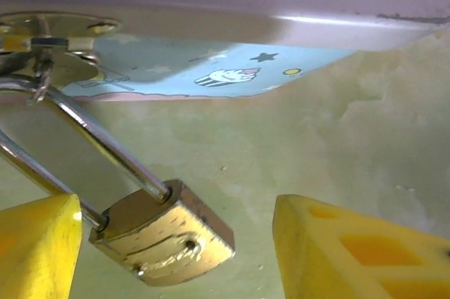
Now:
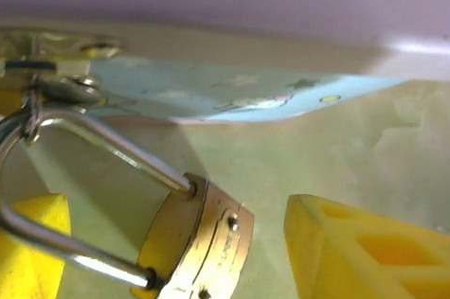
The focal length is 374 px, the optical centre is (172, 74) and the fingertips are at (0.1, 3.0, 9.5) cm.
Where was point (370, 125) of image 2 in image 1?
[337, 98]
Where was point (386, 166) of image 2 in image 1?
[351, 134]
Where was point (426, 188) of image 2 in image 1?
[388, 154]
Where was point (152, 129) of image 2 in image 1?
[143, 103]
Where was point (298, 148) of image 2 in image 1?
[273, 119]
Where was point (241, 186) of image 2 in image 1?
[223, 153]
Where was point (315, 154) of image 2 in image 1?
[288, 124]
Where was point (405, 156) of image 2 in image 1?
[368, 126]
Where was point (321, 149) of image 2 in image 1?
[293, 120]
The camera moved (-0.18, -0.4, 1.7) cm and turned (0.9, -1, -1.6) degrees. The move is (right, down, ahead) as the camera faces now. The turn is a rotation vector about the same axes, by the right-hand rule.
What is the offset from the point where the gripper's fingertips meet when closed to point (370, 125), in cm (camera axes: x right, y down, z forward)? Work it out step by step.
Same point in image 1: (337, 98)
Lens distortion: small
With the camera's turn undone = (337, 98) rotated by (-0.9, 1, 1.6) degrees = (344, 109)
Parallax in x = 344 - 370 = -26 px
Pixels from centre = 344 - 172 = 172 px
Depth = (focal length × move right - pixels from centre × move ahead) / parallax = (374 × (-0.18) - 172 × 1.7) / (-26) = (-67.32 - 292.4) / (-26) = -359.72 / (-26) = 13.8 cm
Right of the camera = (x - centre x) × depth / focal length = (370 - 172) × 13.8 / 374 = 7.3 cm
Down from the camera = (y - centre y) × depth / focal length = (125 - 74) × 13.8 / 374 = 1.9 cm
Offset = (right, down, depth) - fingertips = (7.3, 1.9, 13.8) - (0.1, 3.0, 9.5) = (7.2, -1.1, 4.3) cm
Would closing now pinch that exact spot? no
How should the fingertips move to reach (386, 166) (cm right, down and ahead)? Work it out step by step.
Same point in image 1: (351, 134)
Lens distortion: small
With the camera's turn undone = (351, 134) rotated by (-0.9, 1, 1.6) degrees = (358, 146)
Parallax in x = 358 - 386 = -28 px
Pixels from centre = 358 - 172 = 186 px
Depth = (focal length × move right - pixels from centre × move ahead) / parallax = (374 × (-0.18) - 186 × 1.7) / (-28) = (-67.32 - 316.2) / (-28) = -383.52 / (-28) = 13.7 cm
Right of the camera = (x - centre x) × depth / focal length = (386 - 172) × 13.7 / 374 = 7.8 cm
Down from the camera = (y - centre y) × depth / focal length = (166 - 74) × 13.7 / 374 = 3.4 cm
Offset = (right, down, depth) - fingertips = (7.8, 3.4, 13.7) - (0.1, 3.0, 9.5) = (7.7, 0.4, 4.2) cm
Would closing now pinch that exact spot? no
